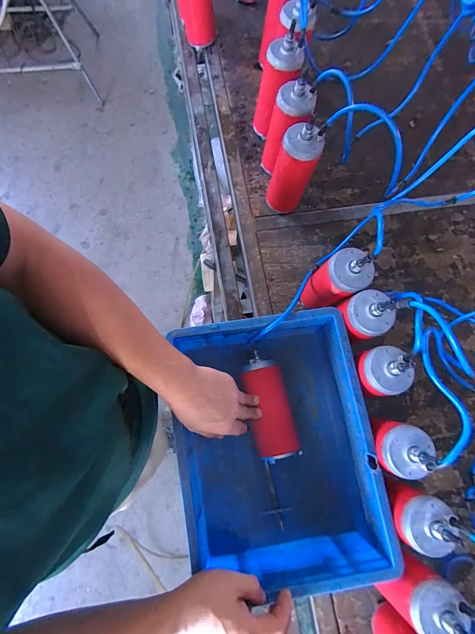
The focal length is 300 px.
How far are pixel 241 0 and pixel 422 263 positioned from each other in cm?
85.7

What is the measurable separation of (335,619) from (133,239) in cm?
151.5

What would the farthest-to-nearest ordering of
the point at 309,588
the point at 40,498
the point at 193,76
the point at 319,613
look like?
the point at 193,76
the point at 319,613
the point at 309,588
the point at 40,498

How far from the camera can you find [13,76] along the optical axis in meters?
1.481

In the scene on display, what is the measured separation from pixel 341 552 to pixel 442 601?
13.1 cm

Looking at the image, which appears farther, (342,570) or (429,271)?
(429,271)

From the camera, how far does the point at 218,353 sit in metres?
0.595

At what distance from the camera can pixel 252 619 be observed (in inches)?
13.25

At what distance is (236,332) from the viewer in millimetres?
506

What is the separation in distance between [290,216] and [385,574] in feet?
2.212

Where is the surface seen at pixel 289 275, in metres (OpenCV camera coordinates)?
(0.113, -0.091, 0.672)

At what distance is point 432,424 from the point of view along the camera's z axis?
609mm

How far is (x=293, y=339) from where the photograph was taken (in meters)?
0.593

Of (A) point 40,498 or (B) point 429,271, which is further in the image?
(B) point 429,271

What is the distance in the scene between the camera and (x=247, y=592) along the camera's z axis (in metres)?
0.359

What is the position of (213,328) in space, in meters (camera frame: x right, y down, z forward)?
(-0.040, 0.019, 0.481)

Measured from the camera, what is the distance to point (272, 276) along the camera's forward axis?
669mm

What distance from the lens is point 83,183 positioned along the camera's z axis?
157.0 cm

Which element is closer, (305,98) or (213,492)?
(213,492)

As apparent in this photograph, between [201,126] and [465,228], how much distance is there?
2.246ft

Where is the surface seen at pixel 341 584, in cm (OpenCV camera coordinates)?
(14.3, 37.1, 39.7)

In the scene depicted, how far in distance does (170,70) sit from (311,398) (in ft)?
6.117

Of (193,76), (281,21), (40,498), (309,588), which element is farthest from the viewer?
(193,76)
